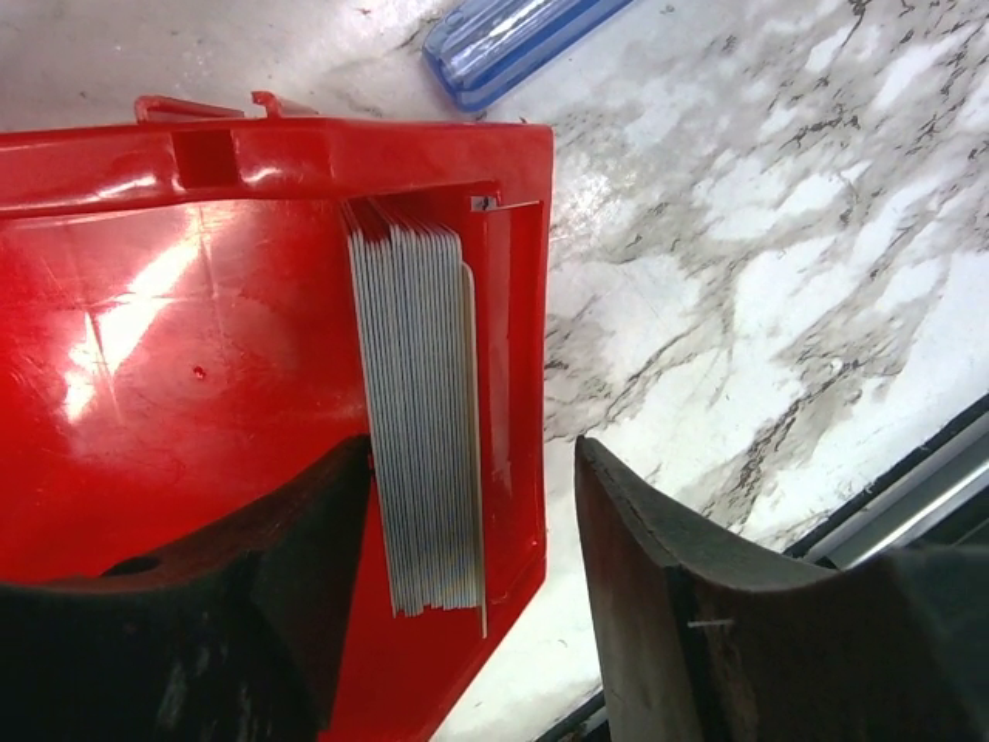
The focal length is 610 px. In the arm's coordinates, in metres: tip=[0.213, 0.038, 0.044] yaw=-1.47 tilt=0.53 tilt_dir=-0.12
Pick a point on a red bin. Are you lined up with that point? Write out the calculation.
Red bin: pixel (187, 388)
Going straight down, the gripper lands at: (475, 454)
Offset right in the image ≈ -0.075 m
Offset up in the image ≈ 0.013 m
Image right, in the arm's axes = (cos(yaw), sin(yaw)) = (cos(-1.47), sin(-1.47)) = (0.101, -0.995)
Image up, in the arm's axes = (-sin(yaw), cos(yaw)) = (0.995, 0.101)
Move = offset right × image right + offset up × image up = -0.075 × (0.101, -0.995) + 0.013 × (0.995, 0.101) = (0.005, 0.076) m
New position = tip + move = (0.213, 0.038) + (0.005, 0.076) = (0.218, 0.114) m
Length of the move = √(0.005² + 0.076²) = 0.076 m
Lined up (within 0.02 m)? 0.076 ≥ 0.02, so no
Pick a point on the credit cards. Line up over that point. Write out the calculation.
Credit cards: pixel (425, 419)
Going straight down, the gripper lands at: (475, 454)
Offset right in the image ≈ -0.011 m
Offset up in the image ≈ 0.020 m
Image right, in the arm's axes = (cos(yaw), sin(yaw)) = (cos(-1.47), sin(-1.47)) = (0.101, -0.995)
Image up, in the arm's axes = (-sin(yaw), cos(yaw)) = (0.995, 0.101)
Move = offset right × image right + offset up × image up = -0.011 × (0.101, -0.995) + 0.020 × (0.995, 0.101) = (0.019, 0.013) m
New position = tip + move = (0.213, 0.038) + (0.019, 0.013) = (0.232, 0.051) m
Length of the move = √(0.019² + 0.013²) = 0.023 m
Already lined up (within 0.02 m)? 0.023 ≥ 0.02, so no
